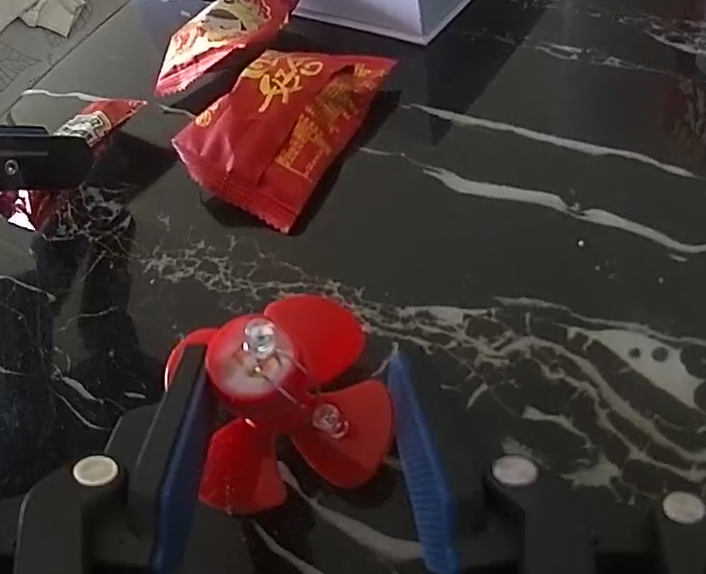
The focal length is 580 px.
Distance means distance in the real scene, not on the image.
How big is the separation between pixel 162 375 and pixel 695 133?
19.1 centimetres

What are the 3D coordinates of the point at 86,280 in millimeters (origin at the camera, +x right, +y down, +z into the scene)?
(-88, 0, 180)

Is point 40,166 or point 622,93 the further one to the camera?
point 622,93

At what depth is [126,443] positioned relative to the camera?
0.083 metres

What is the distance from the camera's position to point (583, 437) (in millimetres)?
129

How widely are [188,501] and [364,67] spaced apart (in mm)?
169

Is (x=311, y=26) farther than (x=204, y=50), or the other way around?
(x=311, y=26)

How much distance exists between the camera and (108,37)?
27.8 cm

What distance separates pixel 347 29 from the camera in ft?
0.781

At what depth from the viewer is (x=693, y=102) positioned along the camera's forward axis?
18.3 cm

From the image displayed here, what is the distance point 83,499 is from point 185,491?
0.017 m

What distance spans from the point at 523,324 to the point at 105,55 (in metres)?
0.245

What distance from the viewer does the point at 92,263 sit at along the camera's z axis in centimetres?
18.3

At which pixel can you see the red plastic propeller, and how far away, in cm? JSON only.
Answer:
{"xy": [284, 418], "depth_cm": 10.9}

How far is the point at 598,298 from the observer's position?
149 millimetres

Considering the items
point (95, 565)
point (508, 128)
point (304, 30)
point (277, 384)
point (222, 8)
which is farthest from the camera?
point (304, 30)

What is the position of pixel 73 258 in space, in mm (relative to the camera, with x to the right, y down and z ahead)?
(-97, -8, 186)

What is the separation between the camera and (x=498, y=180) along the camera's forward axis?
0.177 metres
